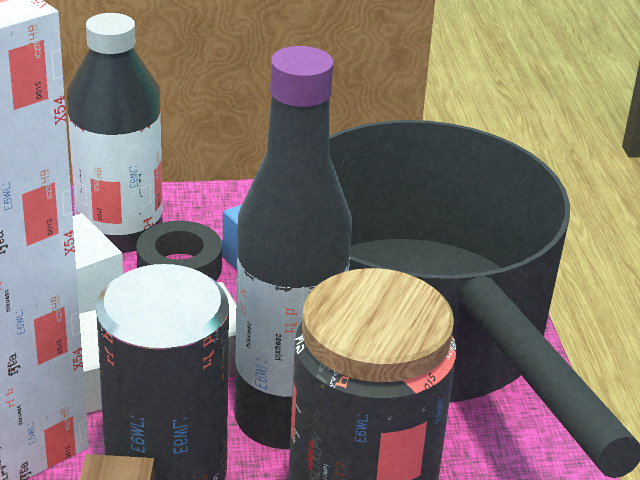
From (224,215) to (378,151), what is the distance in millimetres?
109

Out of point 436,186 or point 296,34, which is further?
point 296,34

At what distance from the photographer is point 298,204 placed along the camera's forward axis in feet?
2.26

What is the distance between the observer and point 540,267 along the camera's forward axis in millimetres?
783

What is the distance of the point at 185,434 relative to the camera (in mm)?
697

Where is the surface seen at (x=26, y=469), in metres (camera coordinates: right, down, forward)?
(-0.159, 0.124, 0.742)

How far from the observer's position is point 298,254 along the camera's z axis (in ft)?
2.28

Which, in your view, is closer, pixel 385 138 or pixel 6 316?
pixel 6 316

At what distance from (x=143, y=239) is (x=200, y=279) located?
0.687ft

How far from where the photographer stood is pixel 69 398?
73.8cm

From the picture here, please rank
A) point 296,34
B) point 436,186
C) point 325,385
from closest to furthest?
point 325,385, point 436,186, point 296,34

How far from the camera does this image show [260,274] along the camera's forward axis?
0.71 m

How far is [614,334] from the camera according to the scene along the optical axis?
7.223 ft

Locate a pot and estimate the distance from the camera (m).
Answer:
(468, 227), 0.923 m

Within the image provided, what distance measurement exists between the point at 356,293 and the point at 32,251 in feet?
0.52

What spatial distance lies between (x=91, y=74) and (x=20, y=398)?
23.4 centimetres

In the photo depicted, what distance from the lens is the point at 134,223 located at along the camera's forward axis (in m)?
0.91

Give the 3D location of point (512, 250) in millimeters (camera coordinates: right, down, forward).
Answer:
(127, 7, 905)
